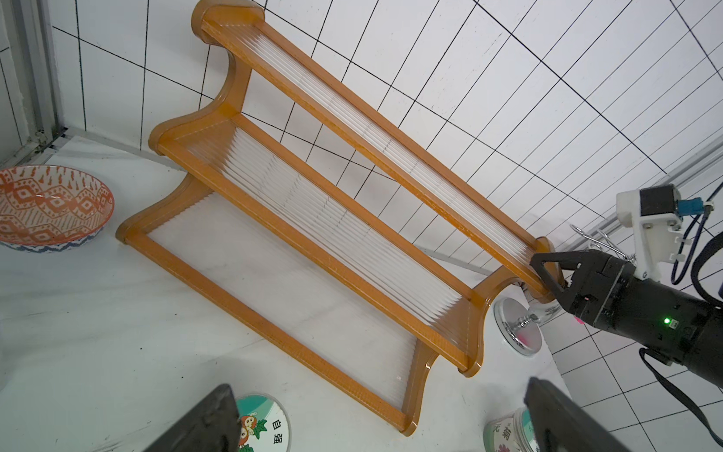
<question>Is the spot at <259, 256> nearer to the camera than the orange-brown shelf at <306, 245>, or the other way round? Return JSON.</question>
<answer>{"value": "orange-brown shelf at <306, 245>"}</answer>
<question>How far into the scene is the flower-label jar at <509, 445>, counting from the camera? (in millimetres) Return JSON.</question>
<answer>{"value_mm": 461}</answer>
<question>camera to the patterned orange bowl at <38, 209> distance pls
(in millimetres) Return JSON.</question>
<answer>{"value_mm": 397}</answer>
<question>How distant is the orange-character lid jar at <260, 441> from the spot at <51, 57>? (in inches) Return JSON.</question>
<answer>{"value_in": 22.5}</answer>
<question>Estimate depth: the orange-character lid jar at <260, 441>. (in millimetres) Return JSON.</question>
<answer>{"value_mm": 291}</answer>
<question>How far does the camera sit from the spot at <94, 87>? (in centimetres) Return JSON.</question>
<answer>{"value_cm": 48.1}</answer>
